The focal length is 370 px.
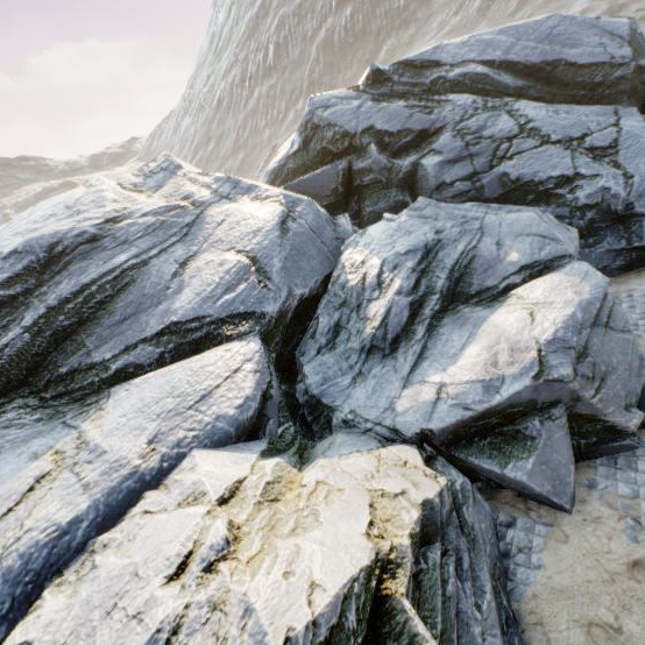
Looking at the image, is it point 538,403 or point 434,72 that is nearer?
point 538,403

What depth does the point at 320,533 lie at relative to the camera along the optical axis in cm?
356

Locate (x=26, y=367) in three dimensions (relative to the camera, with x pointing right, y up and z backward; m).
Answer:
(-6.66, -0.99, -8.24)

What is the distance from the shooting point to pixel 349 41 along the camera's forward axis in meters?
68.0

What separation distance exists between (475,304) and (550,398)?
2.39 metres

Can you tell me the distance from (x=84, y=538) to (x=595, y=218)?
42.2 feet

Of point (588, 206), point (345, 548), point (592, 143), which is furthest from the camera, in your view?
point (592, 143)

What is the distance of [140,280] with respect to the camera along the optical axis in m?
9.17

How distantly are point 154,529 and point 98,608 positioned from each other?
73cm

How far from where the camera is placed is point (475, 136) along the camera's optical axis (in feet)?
39.0

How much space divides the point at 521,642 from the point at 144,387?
6.60 m

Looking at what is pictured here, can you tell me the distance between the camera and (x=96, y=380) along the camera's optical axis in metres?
7.75

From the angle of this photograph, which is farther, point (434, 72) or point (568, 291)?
point (434, 72)

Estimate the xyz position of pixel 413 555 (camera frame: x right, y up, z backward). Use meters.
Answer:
(0.97, -2.48, -4.04)

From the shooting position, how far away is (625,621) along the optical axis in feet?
15.1

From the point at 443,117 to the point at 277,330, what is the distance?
10023mm

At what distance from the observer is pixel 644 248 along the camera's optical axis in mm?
9974

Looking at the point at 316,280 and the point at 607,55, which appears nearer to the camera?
the point at 316,280

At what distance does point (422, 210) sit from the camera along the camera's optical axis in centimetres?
1005

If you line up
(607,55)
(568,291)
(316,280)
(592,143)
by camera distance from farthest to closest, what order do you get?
(607,55)
(592,143)
(316,280)
(568,291)

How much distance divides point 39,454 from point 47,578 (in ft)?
7.86

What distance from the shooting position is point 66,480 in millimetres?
5415

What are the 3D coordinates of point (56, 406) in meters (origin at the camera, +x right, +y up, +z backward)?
(-5.42, -1.71, -7.49)
